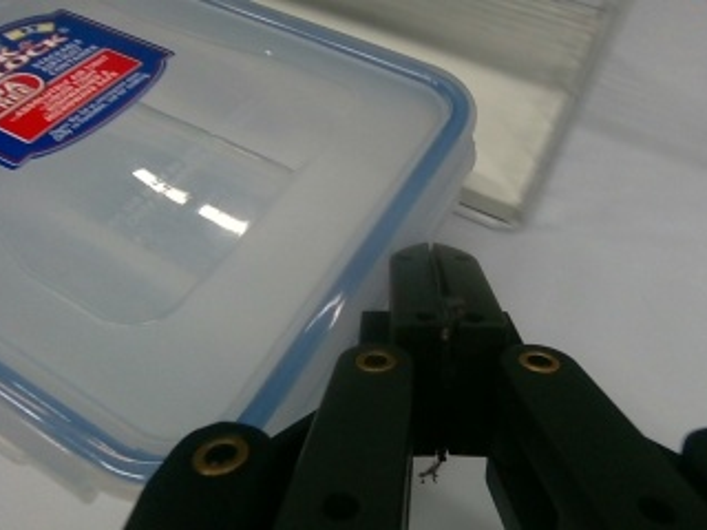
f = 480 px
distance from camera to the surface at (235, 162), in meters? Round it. Relative to the camera, the surface at (235, 162) sits at a depth of 0.20 meters.
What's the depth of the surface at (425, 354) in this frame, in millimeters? The distance from the camera to the surface at (425, 354) is 78 millimeters.
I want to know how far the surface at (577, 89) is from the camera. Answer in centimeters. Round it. The surface at (577, 89) lies at roughly 22 centimeters from the camera.
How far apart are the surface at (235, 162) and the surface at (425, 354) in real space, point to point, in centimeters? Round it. Between the surface at (235, 162) and the surface at (425, 354), the distance is 15 centimeters.
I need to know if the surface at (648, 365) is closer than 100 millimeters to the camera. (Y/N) N.
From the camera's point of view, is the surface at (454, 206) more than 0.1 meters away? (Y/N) Y.
